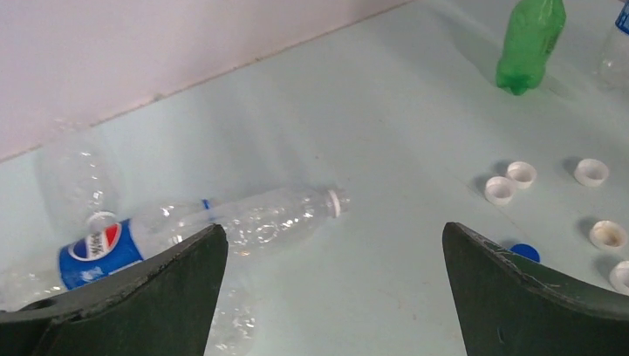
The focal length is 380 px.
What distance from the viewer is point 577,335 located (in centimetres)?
6.1

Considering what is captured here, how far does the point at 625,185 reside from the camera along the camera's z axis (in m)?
0.395

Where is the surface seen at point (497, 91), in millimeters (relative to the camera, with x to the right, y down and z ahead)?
(259, -123, 515)

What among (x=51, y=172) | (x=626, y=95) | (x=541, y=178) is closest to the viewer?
(x=541, y=178)

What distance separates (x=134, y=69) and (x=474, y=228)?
1.773ft

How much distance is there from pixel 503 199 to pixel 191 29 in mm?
506

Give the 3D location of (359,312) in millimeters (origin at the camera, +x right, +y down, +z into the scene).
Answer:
(45, 133, 364)

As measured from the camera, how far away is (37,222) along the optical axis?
50.4cm

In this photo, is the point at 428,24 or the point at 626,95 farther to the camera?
the point at 428,24

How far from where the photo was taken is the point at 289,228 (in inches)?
16.98

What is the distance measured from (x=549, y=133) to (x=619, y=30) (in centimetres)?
13.1

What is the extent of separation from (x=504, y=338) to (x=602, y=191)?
0.415 m

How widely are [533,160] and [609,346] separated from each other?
1.452 ft

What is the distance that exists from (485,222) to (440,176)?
77mm

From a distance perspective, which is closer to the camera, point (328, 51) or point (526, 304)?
point (526, 304)

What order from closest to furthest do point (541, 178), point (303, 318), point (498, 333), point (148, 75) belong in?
point (498, 333) < point (303, 318) < point (541, 178) < point (148, 75)

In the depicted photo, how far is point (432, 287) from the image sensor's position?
1.201 feet

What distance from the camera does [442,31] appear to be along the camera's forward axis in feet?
2.038

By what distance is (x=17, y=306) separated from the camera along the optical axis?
38.8 centimetres

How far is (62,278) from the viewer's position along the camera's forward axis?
1.265 ft

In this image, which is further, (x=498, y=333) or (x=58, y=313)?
(x=498, y=333)

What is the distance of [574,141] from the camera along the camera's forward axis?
1.448ft

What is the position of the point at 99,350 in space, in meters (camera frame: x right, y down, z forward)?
(-0.039, 0.031, 0.070)
